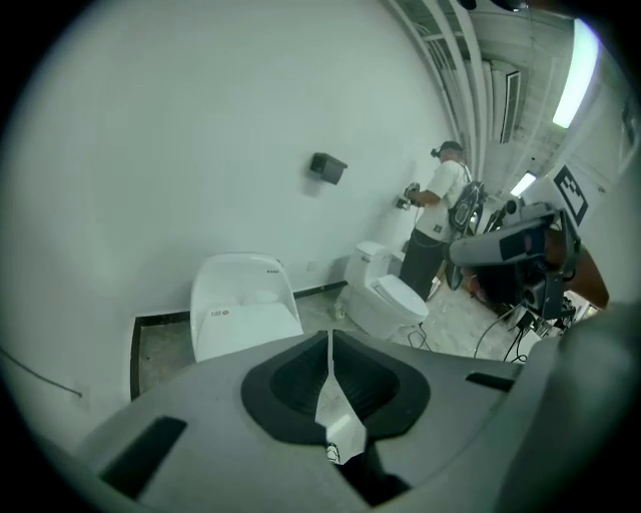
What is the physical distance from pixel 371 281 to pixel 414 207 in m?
1.381

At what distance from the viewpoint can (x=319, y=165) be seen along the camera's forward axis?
2.402ft

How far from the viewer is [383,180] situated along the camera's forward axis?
1.185 m

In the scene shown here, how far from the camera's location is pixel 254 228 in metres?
0.767

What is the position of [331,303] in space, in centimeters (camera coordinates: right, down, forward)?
(4.8, 43.3, 139.3)

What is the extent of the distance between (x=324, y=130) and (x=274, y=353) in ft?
3.142

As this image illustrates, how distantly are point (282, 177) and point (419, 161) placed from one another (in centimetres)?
156.0

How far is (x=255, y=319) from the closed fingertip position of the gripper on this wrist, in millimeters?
513

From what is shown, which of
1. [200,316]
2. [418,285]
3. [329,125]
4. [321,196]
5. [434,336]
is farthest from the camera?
[434,336]

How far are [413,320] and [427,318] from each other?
3.437 feet

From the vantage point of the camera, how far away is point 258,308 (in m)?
0.555

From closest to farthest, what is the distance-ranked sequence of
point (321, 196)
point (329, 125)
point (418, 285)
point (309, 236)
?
point (329, 125), point (321, 196), point (309, 236), point (418, 285)

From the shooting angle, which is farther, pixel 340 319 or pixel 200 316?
pixel 340 319

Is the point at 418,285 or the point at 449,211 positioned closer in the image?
the point at 449,211

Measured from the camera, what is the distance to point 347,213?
44.85 inches

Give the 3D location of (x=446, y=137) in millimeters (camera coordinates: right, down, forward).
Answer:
(1718, -1712, 1485)

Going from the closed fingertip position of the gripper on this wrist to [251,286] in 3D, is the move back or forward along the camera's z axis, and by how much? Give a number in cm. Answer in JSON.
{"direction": "forward", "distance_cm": 47.2}

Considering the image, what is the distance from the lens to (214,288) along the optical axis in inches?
19.19

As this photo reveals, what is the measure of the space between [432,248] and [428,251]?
40 mm

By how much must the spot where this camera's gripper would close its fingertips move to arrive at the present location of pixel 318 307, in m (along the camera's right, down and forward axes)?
(-0.069, 0.388, 1.191)

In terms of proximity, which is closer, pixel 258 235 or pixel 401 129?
pixel 258 235

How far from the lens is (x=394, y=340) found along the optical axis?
1.193 m

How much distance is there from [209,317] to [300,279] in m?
0.800

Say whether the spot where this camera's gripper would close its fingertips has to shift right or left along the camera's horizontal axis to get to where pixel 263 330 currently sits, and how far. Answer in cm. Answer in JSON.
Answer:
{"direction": "left", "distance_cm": 22.8}

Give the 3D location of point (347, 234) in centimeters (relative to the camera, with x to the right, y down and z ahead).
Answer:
(18.0, -18.9, 127.6)

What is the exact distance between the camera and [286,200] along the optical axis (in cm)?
79.8

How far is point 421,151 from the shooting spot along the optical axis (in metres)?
1.297
